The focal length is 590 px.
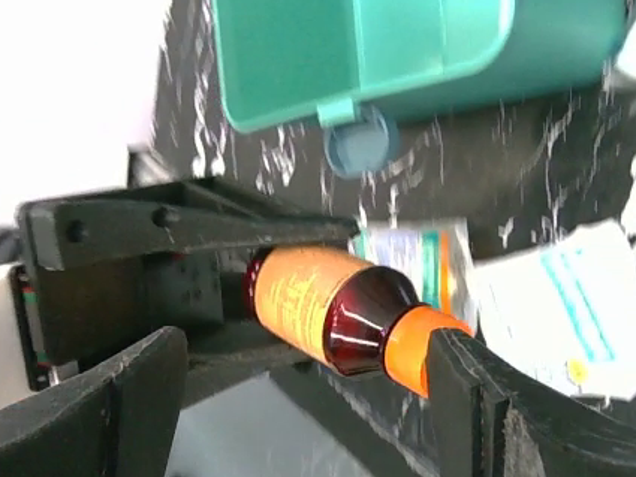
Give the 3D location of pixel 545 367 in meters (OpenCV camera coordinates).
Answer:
(0.139, 0.079, 0.351)

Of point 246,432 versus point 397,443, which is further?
point 246,432

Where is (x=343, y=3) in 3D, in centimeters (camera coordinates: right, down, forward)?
(2.0, -18.0, 46.1)

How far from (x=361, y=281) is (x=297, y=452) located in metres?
0.44

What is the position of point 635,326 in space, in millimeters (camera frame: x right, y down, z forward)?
(171, 47, 307)

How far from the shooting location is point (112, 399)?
9.6 centimetres

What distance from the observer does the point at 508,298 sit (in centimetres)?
36.9

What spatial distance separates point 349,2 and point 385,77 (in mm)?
68

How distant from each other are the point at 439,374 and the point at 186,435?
738 mm

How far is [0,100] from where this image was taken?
66.9 cm

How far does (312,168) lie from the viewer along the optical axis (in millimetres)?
528

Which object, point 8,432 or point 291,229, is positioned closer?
point 8,432

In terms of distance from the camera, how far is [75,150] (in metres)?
0.74

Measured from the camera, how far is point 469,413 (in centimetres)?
10.5

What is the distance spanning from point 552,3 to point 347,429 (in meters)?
0.40

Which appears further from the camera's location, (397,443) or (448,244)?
(397,443)

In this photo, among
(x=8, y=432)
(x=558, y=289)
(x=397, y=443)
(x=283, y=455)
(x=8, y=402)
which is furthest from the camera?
(x=283, y=455)

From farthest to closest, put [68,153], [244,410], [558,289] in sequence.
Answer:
[68,153] → [244,410] → [558,289]

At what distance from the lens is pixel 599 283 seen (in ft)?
1.05

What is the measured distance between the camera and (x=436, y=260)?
0.40m

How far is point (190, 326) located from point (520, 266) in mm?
204

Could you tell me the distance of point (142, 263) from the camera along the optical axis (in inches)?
9.92

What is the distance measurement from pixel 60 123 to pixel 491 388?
28.46 inches
